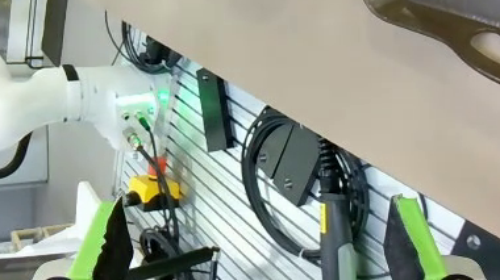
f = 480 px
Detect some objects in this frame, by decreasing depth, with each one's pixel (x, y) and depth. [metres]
coiled black cable: [129, 49]; 1.005 m
coiled black cable: [351, 178]; 0.587 m

